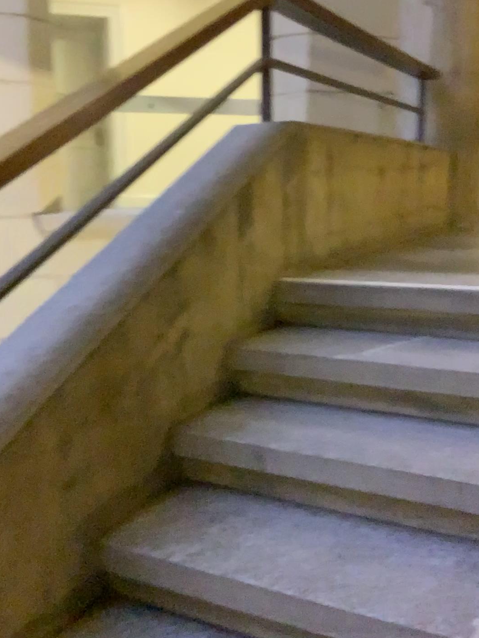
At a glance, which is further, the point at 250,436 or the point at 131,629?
the point at 250,436

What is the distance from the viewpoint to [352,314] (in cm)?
229

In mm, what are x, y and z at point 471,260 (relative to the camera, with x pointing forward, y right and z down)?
(3056, 968, -247)

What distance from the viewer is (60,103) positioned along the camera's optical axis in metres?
1.66

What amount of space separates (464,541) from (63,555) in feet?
2.80

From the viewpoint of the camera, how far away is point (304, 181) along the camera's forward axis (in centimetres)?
255

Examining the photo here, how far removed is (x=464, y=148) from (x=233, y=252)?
304 cm

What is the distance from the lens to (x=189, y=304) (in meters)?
1.94

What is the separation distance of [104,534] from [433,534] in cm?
73

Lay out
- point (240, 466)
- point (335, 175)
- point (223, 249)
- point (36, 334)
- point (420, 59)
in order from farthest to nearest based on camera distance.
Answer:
point (420, 59) > point (335, 175) > point (223, 249) > point (240, 466) > point (36, 334)

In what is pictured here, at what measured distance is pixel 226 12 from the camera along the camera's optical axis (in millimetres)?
2174

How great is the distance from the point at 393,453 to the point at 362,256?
154 cm

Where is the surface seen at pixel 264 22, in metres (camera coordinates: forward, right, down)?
(2.46, 0.08, -1.01)

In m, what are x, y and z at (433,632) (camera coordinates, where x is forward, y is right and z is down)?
(1.28, 0.34, 0.55)

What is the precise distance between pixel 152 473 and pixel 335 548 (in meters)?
0.52

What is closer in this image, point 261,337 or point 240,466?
point 240,466

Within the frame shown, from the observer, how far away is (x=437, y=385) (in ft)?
6.12

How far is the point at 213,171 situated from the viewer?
2.26 metres

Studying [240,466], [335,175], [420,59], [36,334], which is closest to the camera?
[36,334]

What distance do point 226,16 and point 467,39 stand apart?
3.04m

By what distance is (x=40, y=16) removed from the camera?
14.8ft

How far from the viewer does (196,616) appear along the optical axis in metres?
1.57

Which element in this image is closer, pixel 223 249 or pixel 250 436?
pixel 250 436
